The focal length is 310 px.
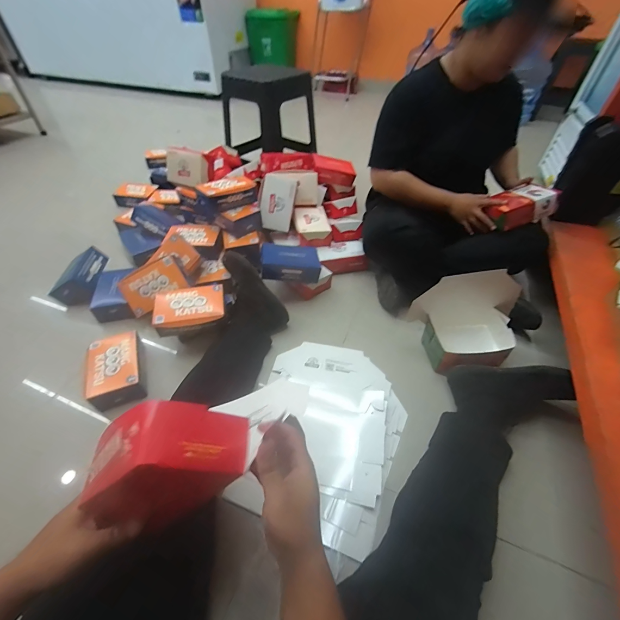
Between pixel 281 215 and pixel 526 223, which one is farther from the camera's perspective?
pixel 281 215

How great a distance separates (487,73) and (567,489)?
3.150 ft

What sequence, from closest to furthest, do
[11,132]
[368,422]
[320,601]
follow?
[320,601], [368,422], [11,132]

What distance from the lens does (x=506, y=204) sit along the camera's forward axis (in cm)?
84.5

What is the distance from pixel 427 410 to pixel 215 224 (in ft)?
2.926

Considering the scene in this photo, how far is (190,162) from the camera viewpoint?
1.057 meters

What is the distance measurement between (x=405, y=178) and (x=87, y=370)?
3.253 feet

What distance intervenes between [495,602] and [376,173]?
1.030 metres

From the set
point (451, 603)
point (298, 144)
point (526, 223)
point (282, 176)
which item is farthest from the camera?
point (298, 144)

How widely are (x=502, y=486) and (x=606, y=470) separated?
0.190 meters

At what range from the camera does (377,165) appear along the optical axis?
3.209 feet

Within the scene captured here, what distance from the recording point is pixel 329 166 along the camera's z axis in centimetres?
127.5

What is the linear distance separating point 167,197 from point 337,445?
1.229 m

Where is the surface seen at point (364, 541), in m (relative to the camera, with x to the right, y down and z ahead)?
(0.099, 0.419, 0.554)

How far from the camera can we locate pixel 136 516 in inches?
13.96

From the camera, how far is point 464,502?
0.545 meters

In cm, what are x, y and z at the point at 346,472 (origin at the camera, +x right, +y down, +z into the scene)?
(7.4, 33.4, 63.0)

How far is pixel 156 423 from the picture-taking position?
29.2cm

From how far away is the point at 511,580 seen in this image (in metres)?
0.550

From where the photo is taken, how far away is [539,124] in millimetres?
2053

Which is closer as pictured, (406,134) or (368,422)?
(368,422)

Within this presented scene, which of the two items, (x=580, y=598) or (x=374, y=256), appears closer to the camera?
(x=580, y=598)

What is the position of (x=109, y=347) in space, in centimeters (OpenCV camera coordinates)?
(-50.7, 9.5, 77.1)
